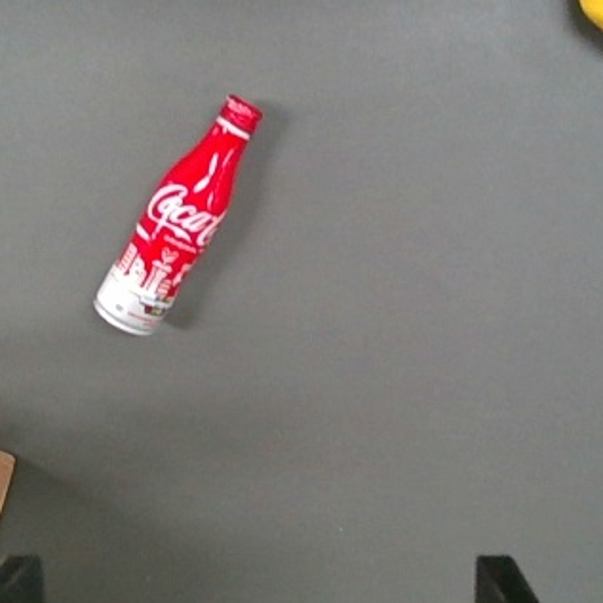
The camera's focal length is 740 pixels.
Grasp planning: width of the bottle?
=> 1.9 in
what length is the bottle
=> 7.4 in
